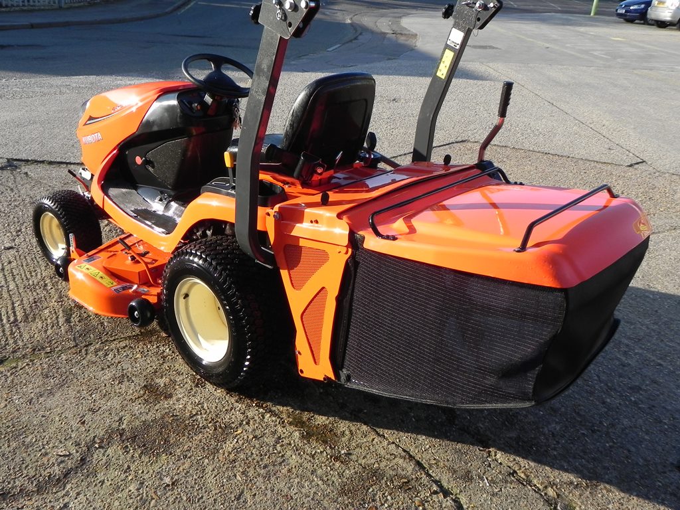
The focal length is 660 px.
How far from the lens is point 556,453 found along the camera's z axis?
2557 millimetres

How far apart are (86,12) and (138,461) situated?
16269 millimetres

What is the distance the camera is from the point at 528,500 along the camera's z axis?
2.33 m

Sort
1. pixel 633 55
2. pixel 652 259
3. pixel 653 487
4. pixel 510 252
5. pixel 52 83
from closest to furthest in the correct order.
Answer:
pixel 510 252 → pixel 653 487 → pixel 652 259 → pixel 52 83 → pixel 633 55

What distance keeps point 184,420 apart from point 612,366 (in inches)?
77.8

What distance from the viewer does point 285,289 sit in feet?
8.50

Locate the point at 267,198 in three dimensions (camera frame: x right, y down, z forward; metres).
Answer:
(-0.28, -0.22, 2.56)

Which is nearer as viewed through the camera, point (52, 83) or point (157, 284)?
point (157, 284)

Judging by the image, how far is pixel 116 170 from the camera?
3729mm

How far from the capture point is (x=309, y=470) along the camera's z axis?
7.99 feet

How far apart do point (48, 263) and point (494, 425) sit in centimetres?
274

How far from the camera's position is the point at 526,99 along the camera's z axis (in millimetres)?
8266

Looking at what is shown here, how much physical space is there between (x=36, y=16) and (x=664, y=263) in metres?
14.9

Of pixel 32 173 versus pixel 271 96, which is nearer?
pixel 271 96

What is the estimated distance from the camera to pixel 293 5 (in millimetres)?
2127

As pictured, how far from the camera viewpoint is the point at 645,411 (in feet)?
9.21

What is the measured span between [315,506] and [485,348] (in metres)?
0.81

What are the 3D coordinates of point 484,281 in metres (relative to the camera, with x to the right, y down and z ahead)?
(0.45, 0.08, 2.05)

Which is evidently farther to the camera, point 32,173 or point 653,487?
point 32,173

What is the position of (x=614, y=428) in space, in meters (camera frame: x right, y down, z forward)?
(1.13, 0.71, 2.70)

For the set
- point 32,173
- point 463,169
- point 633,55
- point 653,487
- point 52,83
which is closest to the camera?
point 653,487

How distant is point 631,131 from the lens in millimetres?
7059

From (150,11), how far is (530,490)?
17253 millimetres
